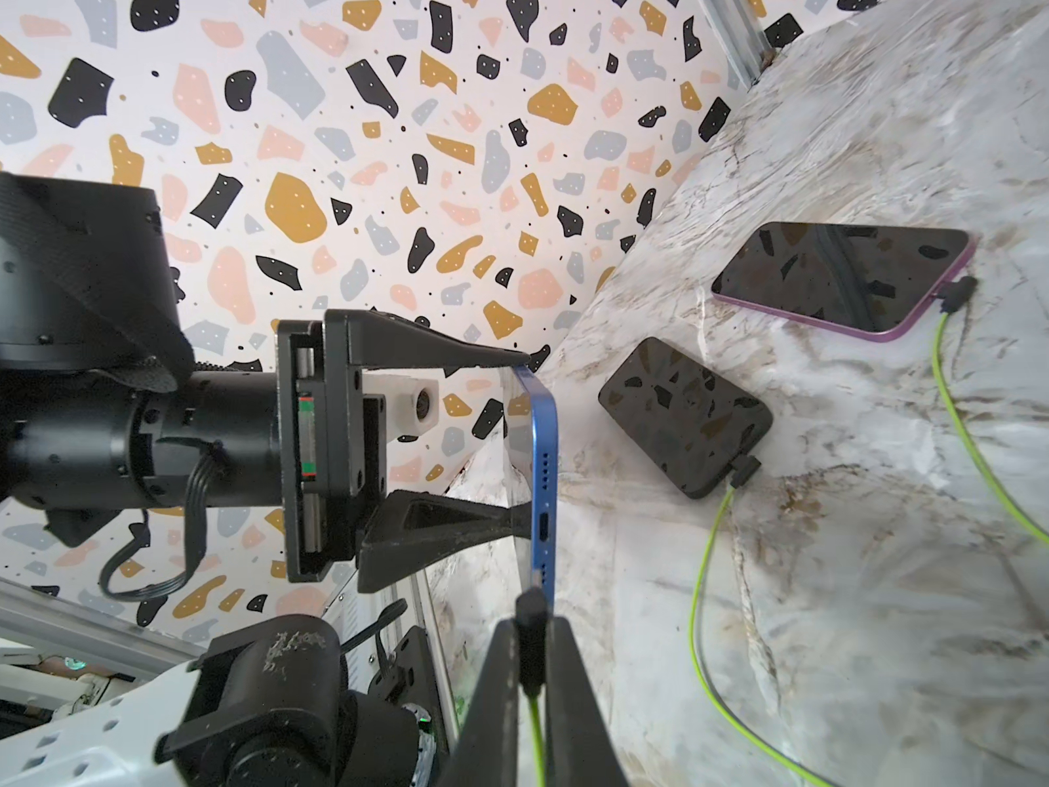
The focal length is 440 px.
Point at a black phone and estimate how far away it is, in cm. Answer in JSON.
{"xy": [693, 419], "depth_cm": 30.0}
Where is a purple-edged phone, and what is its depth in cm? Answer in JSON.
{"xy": [854, 280], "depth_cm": 27.0}
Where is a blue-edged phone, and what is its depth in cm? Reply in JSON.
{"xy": [535, 414], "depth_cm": 12.6}
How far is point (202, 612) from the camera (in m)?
0.541
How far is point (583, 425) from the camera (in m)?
0.400
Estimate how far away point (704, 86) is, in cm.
59.9
